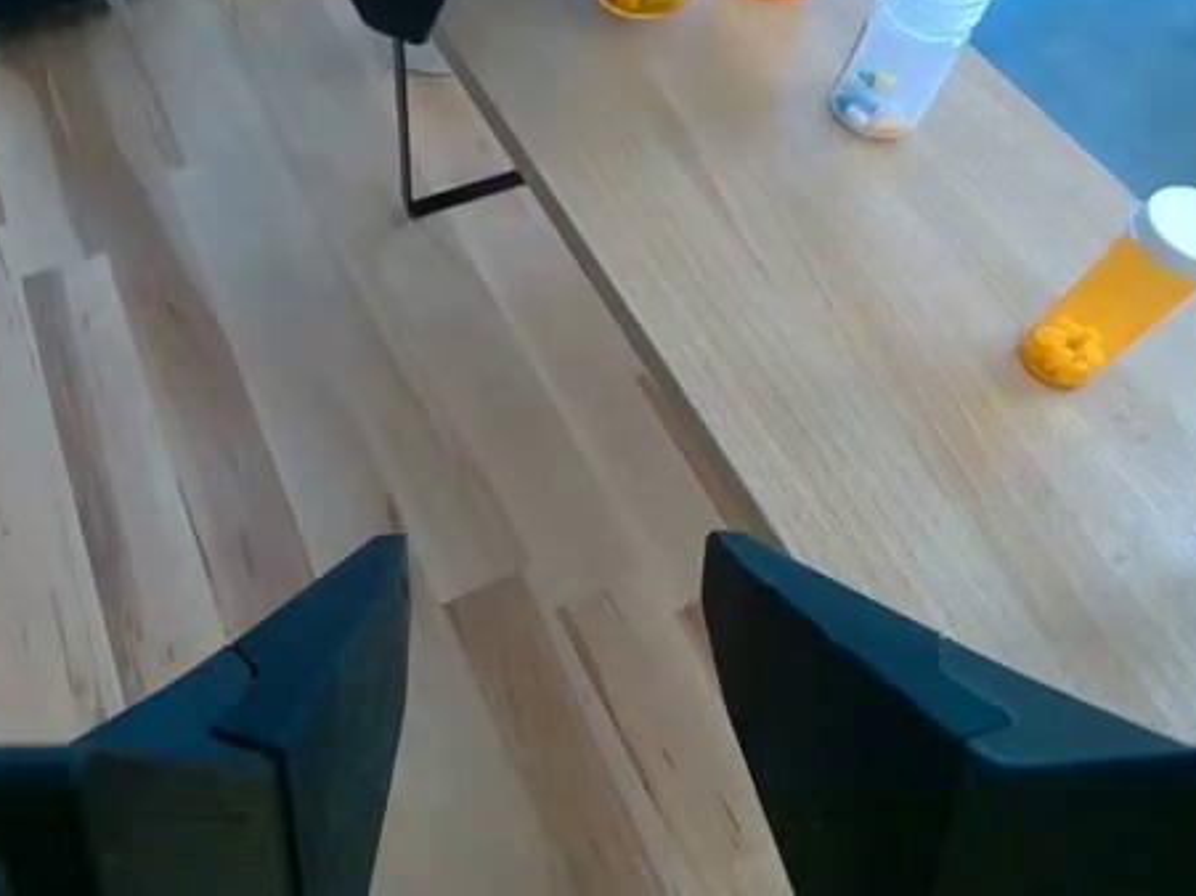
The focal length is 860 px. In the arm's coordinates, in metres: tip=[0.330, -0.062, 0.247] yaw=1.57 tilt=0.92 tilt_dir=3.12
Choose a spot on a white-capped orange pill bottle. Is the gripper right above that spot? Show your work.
White-capped orange pill bottle: at (1189, 242)
Spot straight below the gripper: (493, 831)
Error right in the picture ≈ 0.167 m
Error up in the picture ≈ 0.108 m
Picture right, in the arm's axes = (cos(yaw), sin(yaw)) = (cos(1.57), sin(1.57)) = (0.001, 1.000)
Picture up, in the arm's axes = (-sin(yaw), cos(yaw)) = (-1.000, 0.001)
Move = error right × picture right + error up × picture up = 0.167 × (0.001, 1.000) + 0.108 × (-1.000, 0.001) = (-0.108, 0.167) m
Goal = tip + move = (0.330, -0.062) + (-0.108, 0.167) = (0.222, 0.105) m
Length of the move = √((-0.108)² + 0.167²) = 0.199 m
Lined up (within 0.02 m)? 0.199 ≥ 0.02, so no
